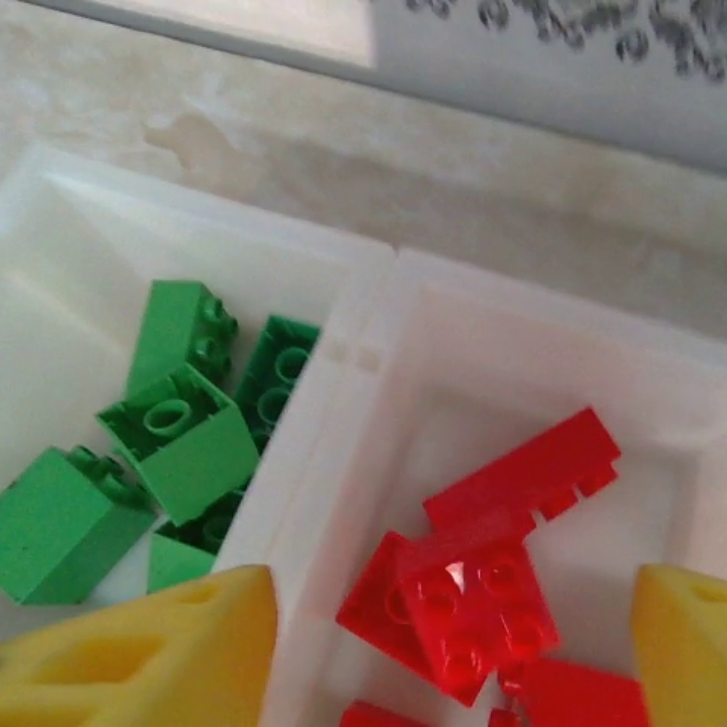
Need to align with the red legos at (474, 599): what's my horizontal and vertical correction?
0.6 cm right, then 5.3 cm down
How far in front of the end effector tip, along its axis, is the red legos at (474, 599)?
roughly 4.8 cm
